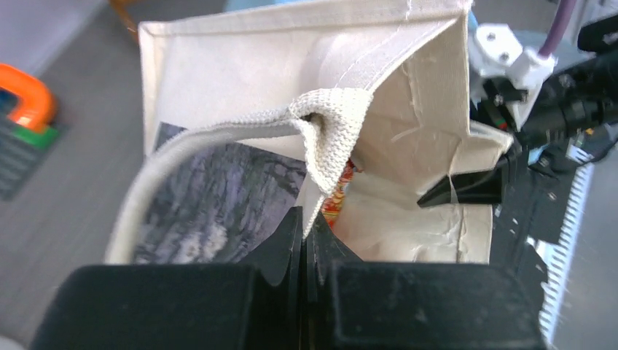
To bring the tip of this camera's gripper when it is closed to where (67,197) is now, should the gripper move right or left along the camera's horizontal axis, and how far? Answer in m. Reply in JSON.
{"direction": "left", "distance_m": 0.333}

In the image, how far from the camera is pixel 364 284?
33mm

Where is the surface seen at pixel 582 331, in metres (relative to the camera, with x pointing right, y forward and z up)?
(0.377, 0.430, -0.215)

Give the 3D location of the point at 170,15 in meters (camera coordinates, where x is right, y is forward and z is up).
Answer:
(-0.233, 0.528, 0.270)

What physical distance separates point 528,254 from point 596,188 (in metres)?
0.17

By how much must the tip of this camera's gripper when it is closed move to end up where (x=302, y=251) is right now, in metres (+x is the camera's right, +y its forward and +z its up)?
(0.001, -0.056, -0.004)

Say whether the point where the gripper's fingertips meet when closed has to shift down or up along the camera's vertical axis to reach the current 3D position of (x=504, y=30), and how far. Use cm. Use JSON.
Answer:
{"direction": "up", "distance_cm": 11.9}

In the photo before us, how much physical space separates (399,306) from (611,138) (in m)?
0.70

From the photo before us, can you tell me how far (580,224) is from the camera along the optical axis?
47.3cm

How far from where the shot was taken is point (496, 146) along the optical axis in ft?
0.77

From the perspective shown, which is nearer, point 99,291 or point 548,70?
point 99,291

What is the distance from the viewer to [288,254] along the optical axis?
87mm

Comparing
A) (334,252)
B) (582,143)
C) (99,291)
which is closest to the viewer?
(99,291)

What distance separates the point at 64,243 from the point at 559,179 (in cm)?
73.0

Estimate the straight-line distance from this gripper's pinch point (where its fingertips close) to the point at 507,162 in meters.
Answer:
0.19

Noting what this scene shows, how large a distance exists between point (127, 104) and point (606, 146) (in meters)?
0.77

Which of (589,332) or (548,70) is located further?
(589,332)

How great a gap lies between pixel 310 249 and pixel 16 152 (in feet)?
1.76

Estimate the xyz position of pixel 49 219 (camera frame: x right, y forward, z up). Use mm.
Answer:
(-353, 424, -61)

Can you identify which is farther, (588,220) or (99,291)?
(588,220)

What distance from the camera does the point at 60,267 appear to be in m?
0.41

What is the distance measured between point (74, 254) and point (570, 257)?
2.288 feet

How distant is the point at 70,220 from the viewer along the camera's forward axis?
1.395 feet

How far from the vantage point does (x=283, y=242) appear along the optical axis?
0.319ft

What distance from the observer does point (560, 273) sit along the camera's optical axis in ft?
1.48

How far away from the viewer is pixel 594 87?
0.791 feet

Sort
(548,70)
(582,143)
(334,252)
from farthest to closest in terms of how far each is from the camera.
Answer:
(582,143) > (548,70) > (334,252)
